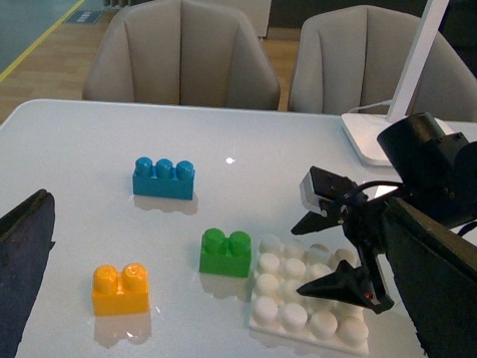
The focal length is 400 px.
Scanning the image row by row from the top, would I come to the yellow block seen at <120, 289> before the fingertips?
No.
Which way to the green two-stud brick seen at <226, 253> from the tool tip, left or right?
Right.
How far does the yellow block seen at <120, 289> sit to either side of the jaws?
Left by 7 centimetres.
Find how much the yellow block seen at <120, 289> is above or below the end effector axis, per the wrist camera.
Down by 31 centimetres.
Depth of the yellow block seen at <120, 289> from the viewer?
44 centimetres.
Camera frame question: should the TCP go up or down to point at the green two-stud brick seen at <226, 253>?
Down.
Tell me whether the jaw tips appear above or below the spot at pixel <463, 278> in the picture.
Above.
